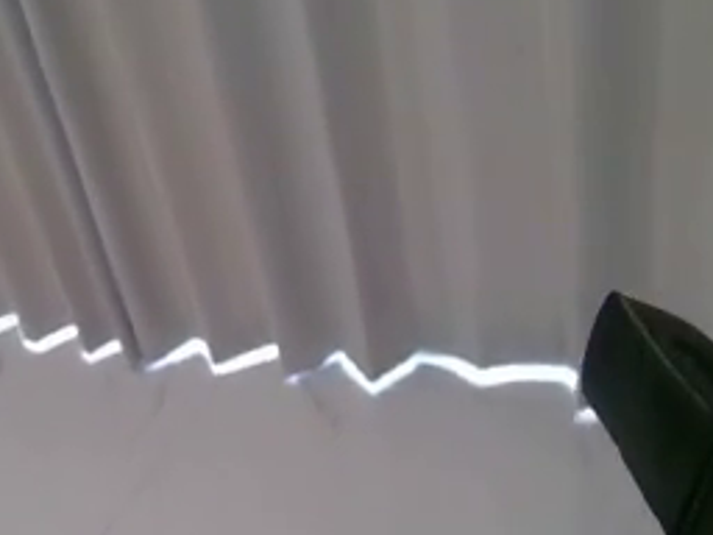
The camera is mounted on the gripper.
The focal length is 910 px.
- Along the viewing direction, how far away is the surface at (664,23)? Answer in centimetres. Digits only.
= 130
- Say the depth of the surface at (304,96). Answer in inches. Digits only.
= 59
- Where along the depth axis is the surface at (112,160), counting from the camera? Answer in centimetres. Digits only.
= 167
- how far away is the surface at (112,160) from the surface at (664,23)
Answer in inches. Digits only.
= 36
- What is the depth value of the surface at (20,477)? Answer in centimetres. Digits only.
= 160
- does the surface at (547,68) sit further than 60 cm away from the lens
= yep
